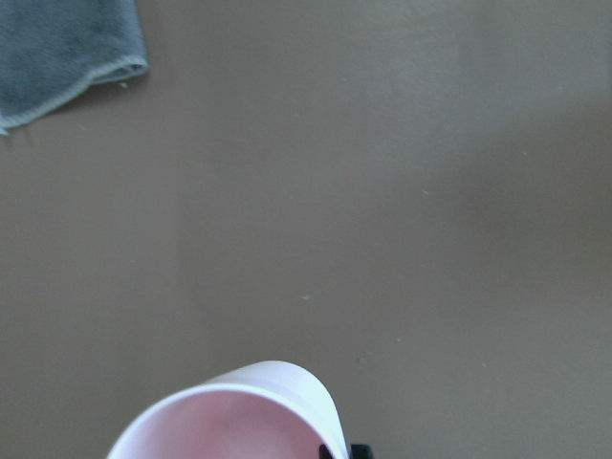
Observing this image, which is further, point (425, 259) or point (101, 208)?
point (101, 208)

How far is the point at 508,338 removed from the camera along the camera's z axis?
243mm

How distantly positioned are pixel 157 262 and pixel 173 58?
0.416 feet

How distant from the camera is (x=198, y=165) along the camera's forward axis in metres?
0.268

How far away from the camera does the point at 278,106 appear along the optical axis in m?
0.266

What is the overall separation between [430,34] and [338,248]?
0.450 ft

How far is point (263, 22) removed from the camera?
27.2cm

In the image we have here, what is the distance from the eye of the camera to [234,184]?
265 millimetres

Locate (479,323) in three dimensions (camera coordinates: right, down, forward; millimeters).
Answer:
(95, 53, 245)

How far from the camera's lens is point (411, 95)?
10.19 inches

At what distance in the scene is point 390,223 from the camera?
0.254 metres

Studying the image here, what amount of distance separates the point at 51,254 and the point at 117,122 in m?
0.092

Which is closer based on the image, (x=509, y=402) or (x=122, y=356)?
(x=509, y=402)

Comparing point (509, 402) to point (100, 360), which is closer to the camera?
point (509, 402)

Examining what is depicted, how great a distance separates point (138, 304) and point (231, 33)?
0.175 metres

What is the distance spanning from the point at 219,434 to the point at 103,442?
0.097 m

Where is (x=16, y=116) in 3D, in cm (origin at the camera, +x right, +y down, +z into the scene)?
(-18.3, -7.1, 27.8)

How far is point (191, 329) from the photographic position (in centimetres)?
26.1

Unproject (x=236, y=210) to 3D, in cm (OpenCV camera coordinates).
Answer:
(-4.2, -1.0, 26.4)

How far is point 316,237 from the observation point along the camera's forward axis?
0.258 meters

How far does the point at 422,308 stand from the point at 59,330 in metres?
0.217
